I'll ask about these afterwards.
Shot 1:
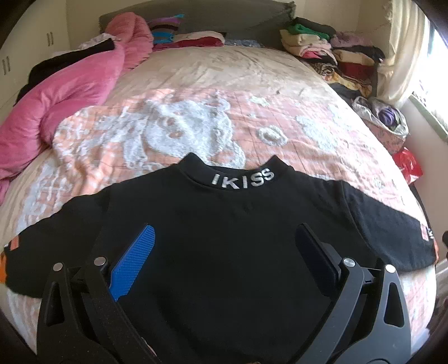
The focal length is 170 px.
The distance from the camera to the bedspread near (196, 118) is thirty-five centimetres.
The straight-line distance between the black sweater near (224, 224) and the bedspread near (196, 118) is twenty-five centimetres.
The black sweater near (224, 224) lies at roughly twenty centimetres from the camera.
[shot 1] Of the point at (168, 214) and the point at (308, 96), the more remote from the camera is the point at (308, 96).
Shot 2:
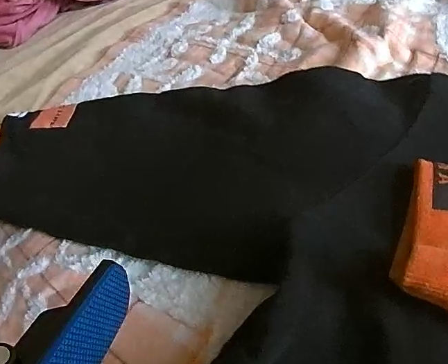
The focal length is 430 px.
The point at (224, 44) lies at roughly thirty-six centimetres from the camera.
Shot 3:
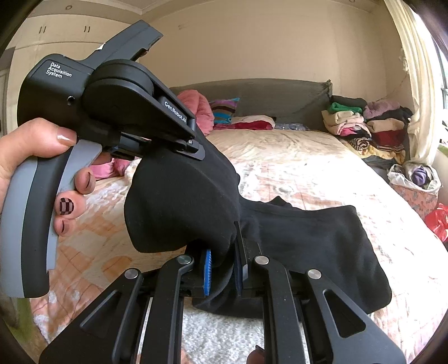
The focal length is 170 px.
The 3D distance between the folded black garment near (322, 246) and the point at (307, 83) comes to two hundred eleven centimetres.
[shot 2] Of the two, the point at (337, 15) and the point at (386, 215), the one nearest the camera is the point at (386, 215).
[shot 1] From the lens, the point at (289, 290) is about fifteen centimetres away.
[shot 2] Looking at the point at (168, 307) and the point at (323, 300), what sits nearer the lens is the point at (323, 300).
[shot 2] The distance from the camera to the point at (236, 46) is thirty-six centimetres.
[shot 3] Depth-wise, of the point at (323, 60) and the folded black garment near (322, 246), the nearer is the folded black garment near (322, 246).
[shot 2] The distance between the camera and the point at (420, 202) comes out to nineteen centimetres.
